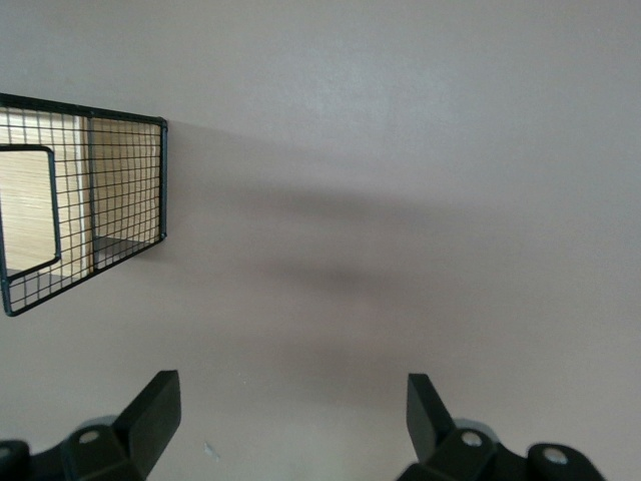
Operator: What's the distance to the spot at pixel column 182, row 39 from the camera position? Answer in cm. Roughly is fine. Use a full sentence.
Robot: The camera is separated from the spot at pixel column 182, row 39 by 46 cm.
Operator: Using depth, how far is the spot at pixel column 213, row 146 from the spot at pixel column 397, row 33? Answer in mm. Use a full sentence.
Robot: A string stretched from the spot at pixel column 213, row 146 to the spot at pixel column 397, row 33 would measure 255 mm.
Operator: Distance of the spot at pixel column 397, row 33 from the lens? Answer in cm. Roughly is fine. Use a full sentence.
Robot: The spot at pixel column 397, row 33 has a depth from the camera of 44 cm.
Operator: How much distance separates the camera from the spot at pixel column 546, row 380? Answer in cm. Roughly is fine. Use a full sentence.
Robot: From where the picture was taken, the spot at pixel column 546, row 380 is about 53 cm away.
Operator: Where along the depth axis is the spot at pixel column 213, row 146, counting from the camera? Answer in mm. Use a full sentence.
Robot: The estimated depth of the spot at pixel column 213, row 146 from the camera is 486 mm.
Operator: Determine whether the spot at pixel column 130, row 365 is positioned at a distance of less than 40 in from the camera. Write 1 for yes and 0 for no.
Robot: 1
